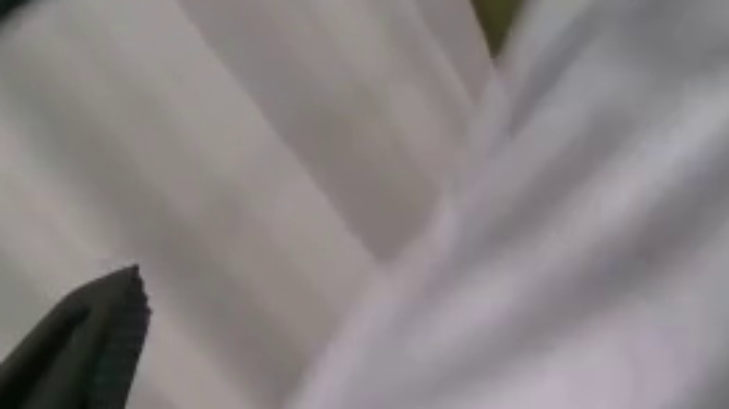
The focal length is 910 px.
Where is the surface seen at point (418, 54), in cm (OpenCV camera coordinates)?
(6.7, -17.0, 106.3)

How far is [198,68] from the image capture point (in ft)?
3.173

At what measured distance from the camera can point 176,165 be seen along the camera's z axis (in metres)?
0.982

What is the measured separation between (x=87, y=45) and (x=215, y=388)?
413 millimetres

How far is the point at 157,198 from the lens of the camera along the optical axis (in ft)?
3.216

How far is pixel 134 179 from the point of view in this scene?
0.965 meters

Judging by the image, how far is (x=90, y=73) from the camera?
920 mm

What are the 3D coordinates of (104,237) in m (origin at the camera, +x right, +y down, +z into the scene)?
(-0.271, 0.038, 0.965)

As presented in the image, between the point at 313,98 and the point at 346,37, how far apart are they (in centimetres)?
7.7

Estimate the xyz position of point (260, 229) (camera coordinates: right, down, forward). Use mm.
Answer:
(-116, 32, 1044)

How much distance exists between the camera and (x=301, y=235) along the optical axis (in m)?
1.066

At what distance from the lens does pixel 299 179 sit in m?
1.048

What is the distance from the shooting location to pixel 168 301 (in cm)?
99.9

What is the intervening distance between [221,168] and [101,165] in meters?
0.127

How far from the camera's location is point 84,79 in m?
0.919
